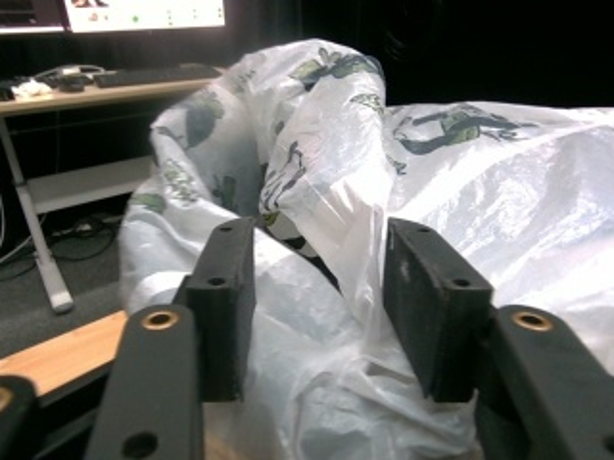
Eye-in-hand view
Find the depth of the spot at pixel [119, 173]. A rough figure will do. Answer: About 1.75 metres
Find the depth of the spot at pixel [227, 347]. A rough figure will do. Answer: About 0.07 metres
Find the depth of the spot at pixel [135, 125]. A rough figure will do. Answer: About 1.82 metres
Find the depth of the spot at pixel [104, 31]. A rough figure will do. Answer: About 1.50 metres
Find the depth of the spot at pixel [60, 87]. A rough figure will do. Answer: About 1.25 metres
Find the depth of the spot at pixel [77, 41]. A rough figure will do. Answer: About 1.62 metres
